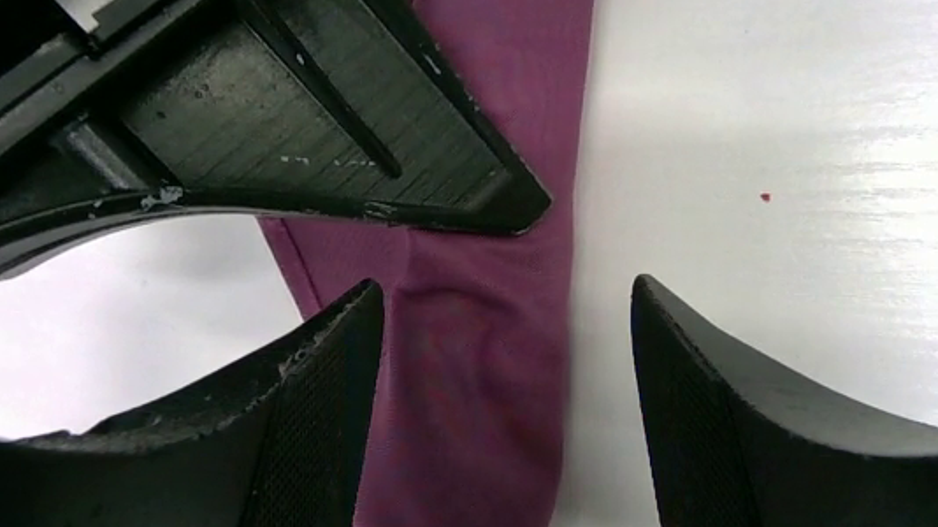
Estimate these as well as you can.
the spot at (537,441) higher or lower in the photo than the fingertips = lower
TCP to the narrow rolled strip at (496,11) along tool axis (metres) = 0.066
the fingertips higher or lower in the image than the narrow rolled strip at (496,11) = lower
